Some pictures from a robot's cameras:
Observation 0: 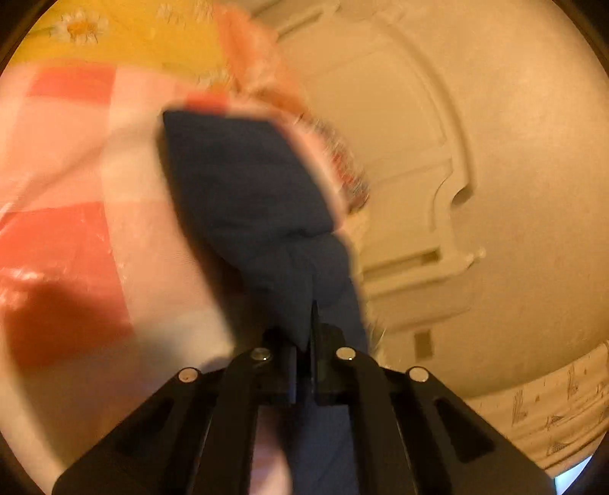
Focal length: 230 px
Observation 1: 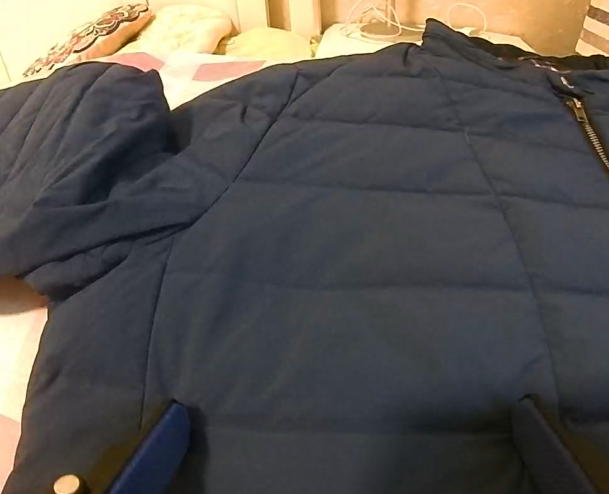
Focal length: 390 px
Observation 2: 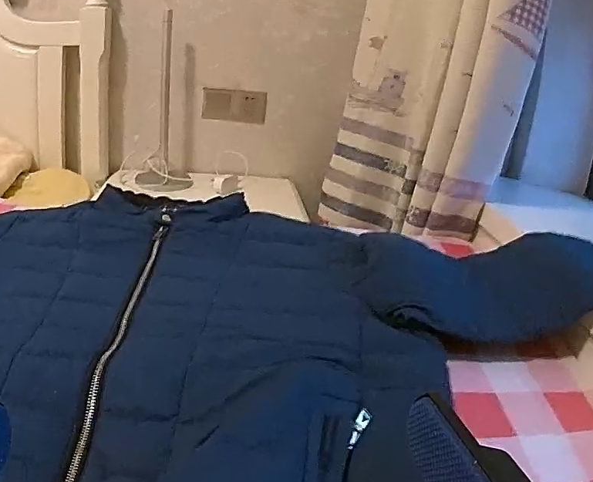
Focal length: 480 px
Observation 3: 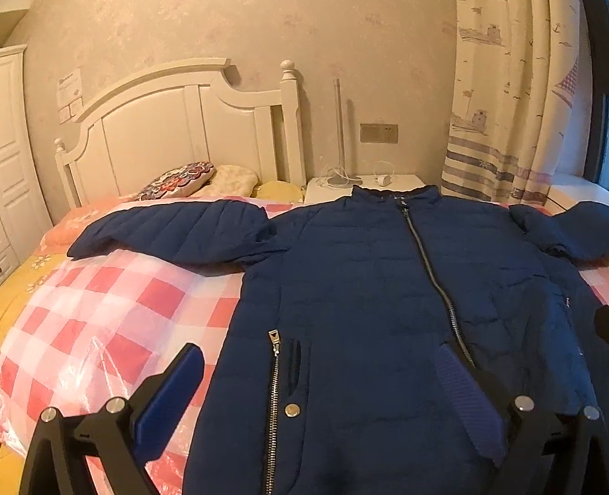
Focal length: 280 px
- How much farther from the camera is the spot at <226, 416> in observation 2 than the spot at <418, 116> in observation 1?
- 0.081 metres.
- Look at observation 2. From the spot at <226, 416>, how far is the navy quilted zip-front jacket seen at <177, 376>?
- About 0.059 metres.
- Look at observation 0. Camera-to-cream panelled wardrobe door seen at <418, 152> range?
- About 0.812 metres.
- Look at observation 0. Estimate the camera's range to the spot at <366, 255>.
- About 0.984 metres.
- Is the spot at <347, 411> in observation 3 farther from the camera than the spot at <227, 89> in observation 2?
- No.
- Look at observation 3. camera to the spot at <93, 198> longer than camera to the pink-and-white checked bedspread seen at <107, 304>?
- Yes.
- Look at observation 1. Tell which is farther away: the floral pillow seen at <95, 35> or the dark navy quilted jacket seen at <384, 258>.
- The floral pillow.
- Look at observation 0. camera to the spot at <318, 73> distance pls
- About 0.905 metres.
